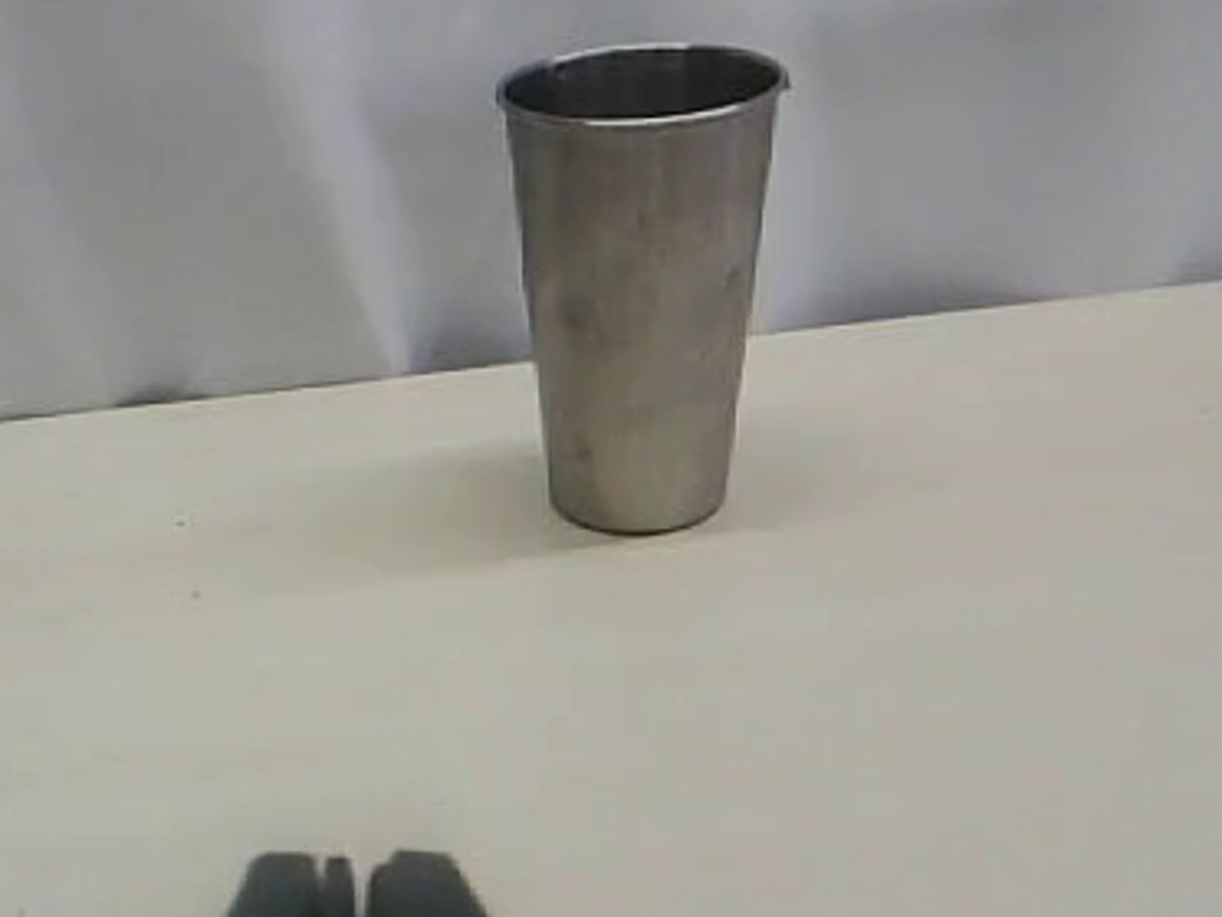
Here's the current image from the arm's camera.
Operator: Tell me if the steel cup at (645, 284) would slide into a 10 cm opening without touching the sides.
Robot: Yes.
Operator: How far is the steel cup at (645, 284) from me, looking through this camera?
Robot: Approx. 19.5 in.
